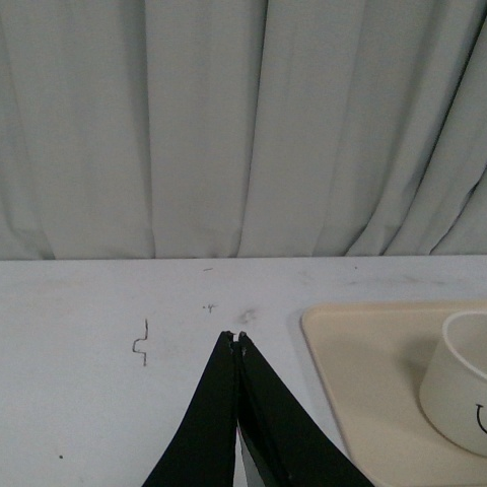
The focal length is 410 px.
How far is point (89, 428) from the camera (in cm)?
35.6
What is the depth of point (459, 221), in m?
0.55
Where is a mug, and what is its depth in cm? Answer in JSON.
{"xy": [473, 380], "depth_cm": 30.1}
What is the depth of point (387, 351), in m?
0.43
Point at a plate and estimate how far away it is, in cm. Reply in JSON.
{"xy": [361, 366], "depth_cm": 41.4}
